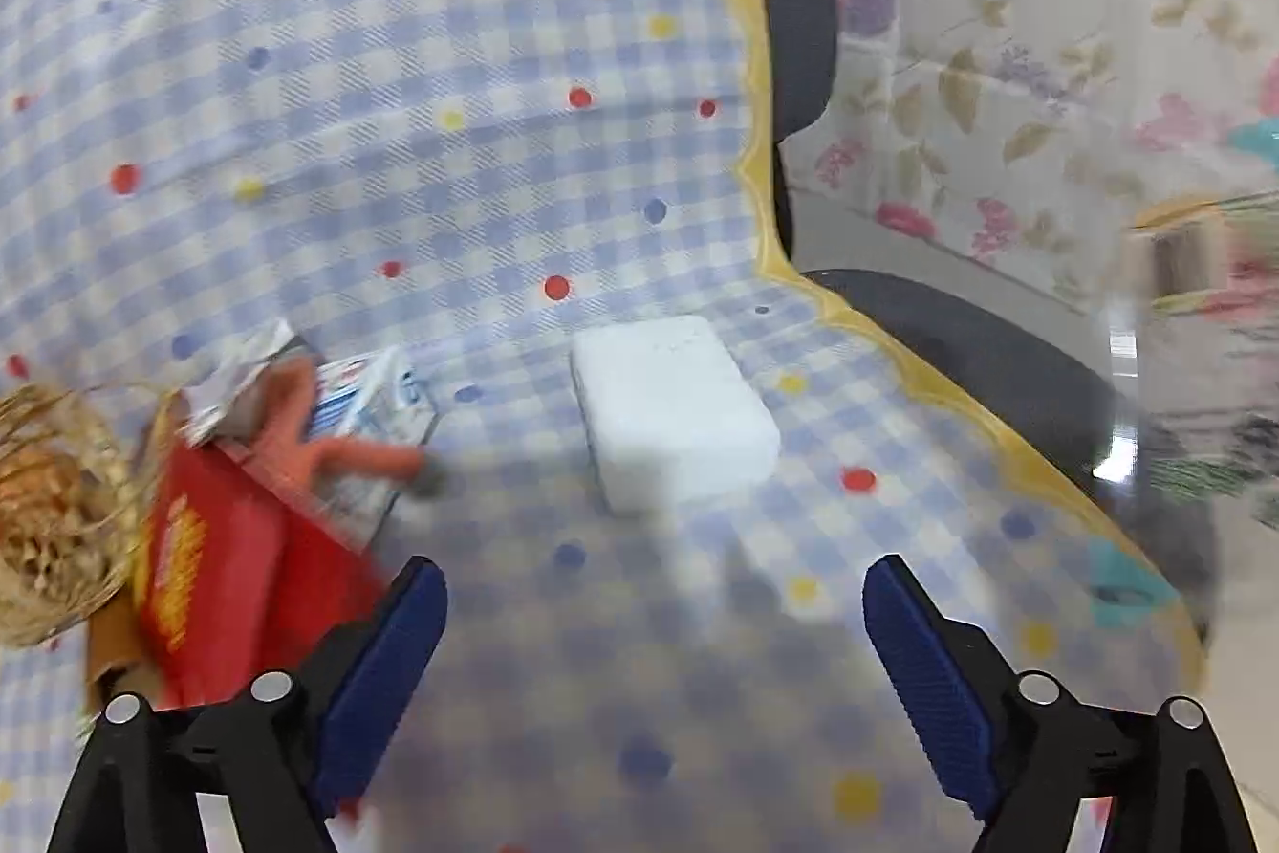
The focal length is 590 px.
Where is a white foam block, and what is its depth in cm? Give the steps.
Position in the image: (676, 417)
Opposite edges: (585, 431), (751, 387)
Apparent span = √((751 - 585)² + (431 - 387)²) = 172 px
True span ≈ 7.1 cm
Distance from the camera = focal length · true span / apparent span = 590 · 7.1 / 172 = 24.4 cm
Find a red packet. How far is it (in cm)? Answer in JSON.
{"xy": [217, 579], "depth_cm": 12.5}
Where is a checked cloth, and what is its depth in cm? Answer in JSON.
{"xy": [360, 73], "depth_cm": 23.3}
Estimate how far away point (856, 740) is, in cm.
15.1
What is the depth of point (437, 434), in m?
0.266
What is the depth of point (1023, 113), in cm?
39.8
